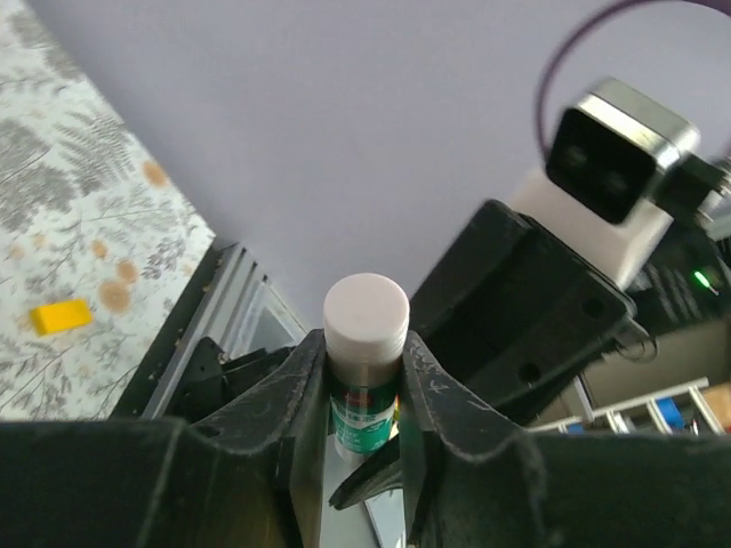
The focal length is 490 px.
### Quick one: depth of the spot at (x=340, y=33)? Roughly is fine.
62 centimetres

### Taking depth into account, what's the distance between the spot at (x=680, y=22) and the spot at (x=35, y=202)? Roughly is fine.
76 centimetres

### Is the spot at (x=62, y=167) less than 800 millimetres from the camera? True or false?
true

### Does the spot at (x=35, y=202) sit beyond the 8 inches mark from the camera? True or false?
true

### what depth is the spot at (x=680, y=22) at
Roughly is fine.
60 centimetres

